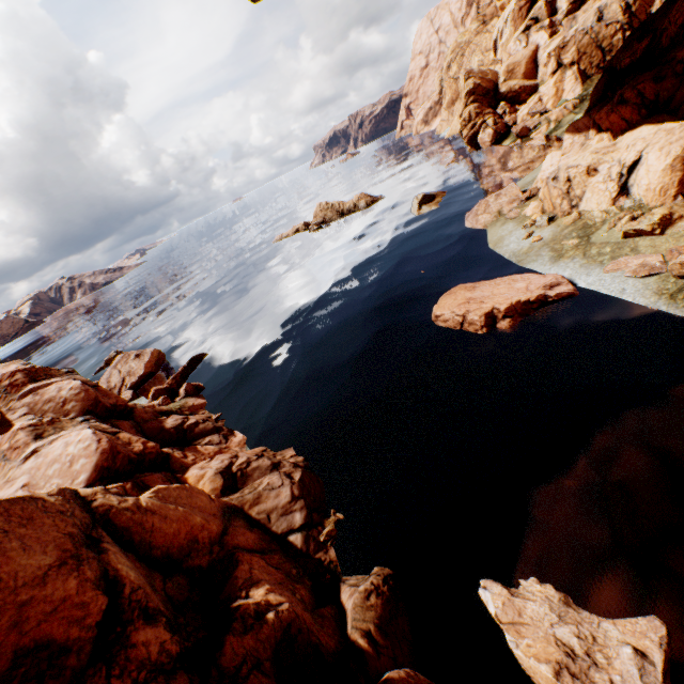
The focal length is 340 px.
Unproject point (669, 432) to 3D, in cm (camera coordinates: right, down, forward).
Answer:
(738, 203, 770)

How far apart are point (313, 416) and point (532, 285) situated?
10.0 metres

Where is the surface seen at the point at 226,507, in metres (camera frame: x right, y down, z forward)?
(-3.06, 4.35, 9.02)

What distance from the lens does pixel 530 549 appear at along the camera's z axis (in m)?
7.03

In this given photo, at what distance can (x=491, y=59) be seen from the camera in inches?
2375

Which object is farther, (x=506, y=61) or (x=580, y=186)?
(x=506, y=61)

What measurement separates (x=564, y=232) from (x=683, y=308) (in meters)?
6.68

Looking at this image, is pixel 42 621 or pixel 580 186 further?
pixel 580 186

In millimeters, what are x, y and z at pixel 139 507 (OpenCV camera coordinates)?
(-3953, 3223, 6676)

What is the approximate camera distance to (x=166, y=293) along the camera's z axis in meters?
56.0

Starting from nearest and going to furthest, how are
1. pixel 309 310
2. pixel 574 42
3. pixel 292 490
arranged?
1. pixel 292 490
2. pixel 309 310
3. pixel 574 42

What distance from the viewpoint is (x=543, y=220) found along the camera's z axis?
663 inches

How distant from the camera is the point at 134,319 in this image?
49.2 m

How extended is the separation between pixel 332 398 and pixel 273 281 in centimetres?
2167

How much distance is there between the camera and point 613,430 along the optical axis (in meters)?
8.23

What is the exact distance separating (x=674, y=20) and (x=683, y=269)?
11.0m

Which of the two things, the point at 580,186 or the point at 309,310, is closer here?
the point at 580,186

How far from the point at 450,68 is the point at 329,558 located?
296ft

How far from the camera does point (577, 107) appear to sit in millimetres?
32750

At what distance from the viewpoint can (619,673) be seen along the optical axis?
5047 mm

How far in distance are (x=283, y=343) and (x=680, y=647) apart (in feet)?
59.4

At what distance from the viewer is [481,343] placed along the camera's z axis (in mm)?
12867

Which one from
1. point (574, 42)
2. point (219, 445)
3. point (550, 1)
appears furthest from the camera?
point (550, 1)
